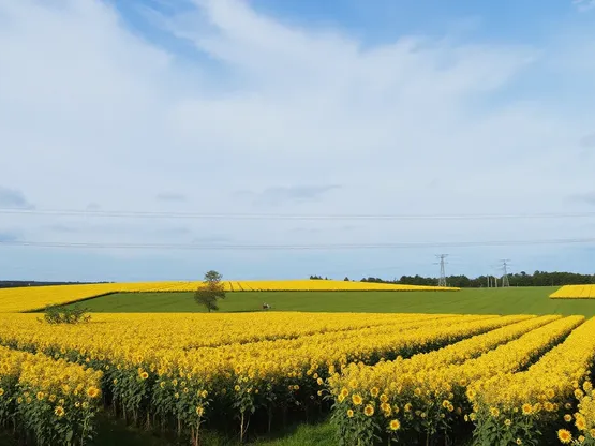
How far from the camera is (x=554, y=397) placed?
8.61 metres

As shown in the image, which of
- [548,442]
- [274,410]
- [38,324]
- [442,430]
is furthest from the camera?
[38,324]

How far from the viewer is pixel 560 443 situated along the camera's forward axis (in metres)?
9.27

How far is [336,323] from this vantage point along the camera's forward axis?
2842 cm

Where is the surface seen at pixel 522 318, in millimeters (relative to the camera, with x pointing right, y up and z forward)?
(16211, -6927, 36679)

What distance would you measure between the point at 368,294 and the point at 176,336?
6009 centimetres

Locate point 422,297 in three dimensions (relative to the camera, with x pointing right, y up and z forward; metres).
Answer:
(17.80, -10.60, 72.59)

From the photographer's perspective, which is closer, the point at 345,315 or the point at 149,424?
the point at 149,424

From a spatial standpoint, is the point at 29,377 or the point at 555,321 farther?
the point at 555,321

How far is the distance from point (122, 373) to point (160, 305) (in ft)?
170

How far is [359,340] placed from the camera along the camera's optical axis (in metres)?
17.8

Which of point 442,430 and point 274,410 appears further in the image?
point 274,410

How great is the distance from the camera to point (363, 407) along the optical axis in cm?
829

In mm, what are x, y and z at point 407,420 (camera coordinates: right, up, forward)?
(1831, -3283, 8488)

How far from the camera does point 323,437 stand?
10.5 m

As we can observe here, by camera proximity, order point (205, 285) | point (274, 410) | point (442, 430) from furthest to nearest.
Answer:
point (205, 285) > point (274, 410) > point (442, 430)

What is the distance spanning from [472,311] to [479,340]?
3896cm

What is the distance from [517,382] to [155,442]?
700cm

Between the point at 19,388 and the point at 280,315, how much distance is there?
27.9m

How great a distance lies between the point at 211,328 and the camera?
24148mm

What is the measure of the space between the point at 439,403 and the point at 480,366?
283cm

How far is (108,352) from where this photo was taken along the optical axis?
13480 millimetres

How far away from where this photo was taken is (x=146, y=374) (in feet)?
35.2
